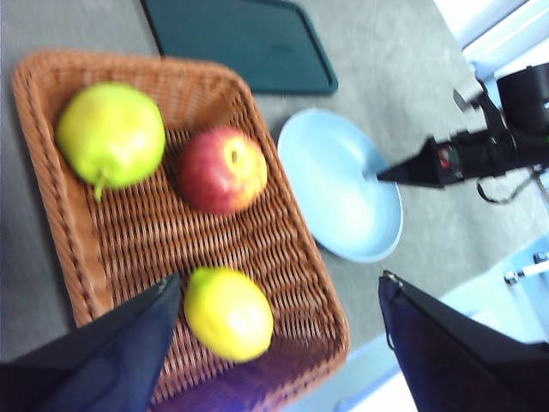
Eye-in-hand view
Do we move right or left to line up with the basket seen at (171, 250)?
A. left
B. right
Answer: A. left
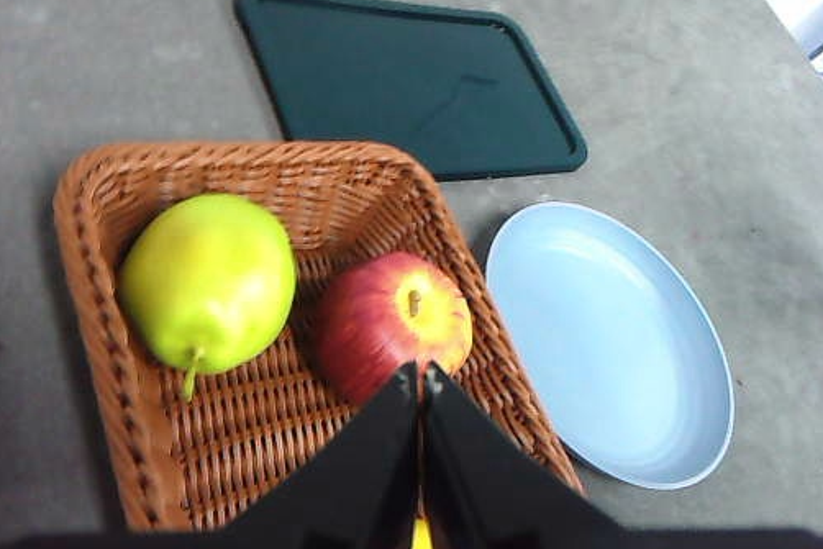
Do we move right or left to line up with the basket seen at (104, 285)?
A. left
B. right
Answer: A. left
